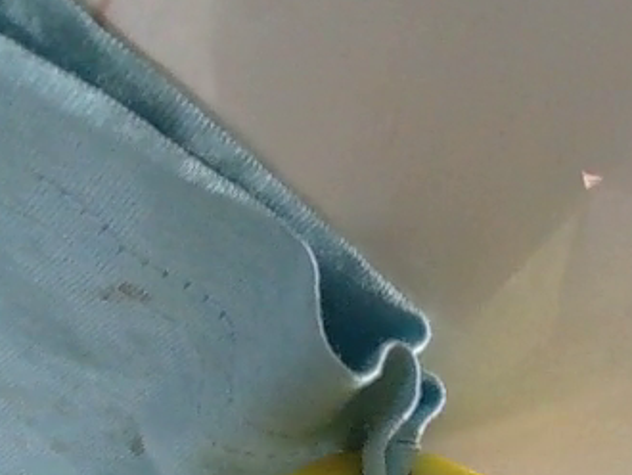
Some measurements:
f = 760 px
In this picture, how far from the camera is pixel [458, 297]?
0.084 meters

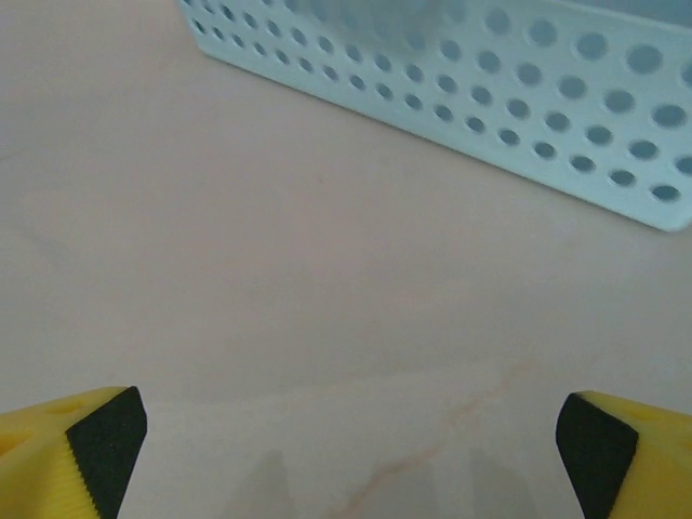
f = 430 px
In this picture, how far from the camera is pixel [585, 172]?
0.165 meters

